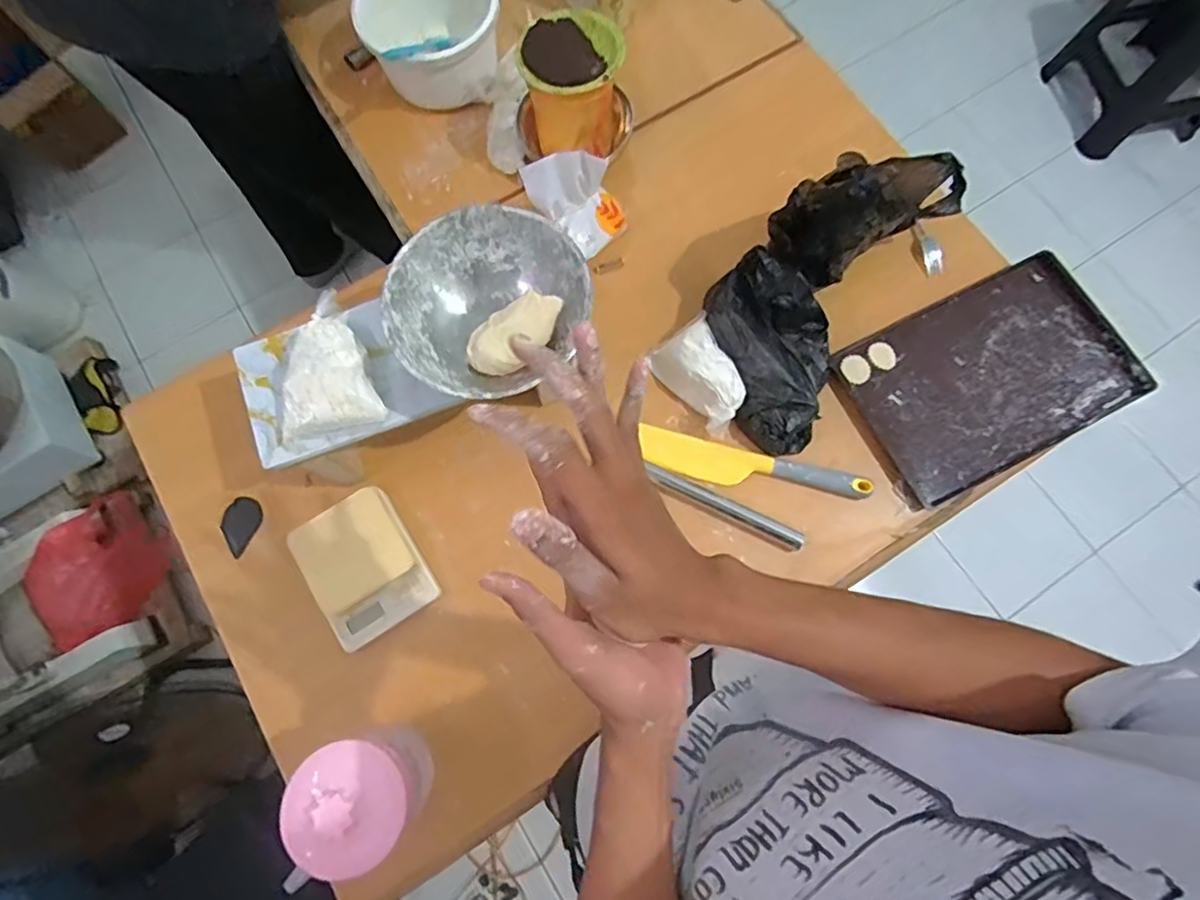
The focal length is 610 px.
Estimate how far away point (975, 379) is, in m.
0.826
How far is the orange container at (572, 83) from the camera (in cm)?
85.7
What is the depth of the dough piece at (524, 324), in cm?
67.2
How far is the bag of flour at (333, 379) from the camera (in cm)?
68.9
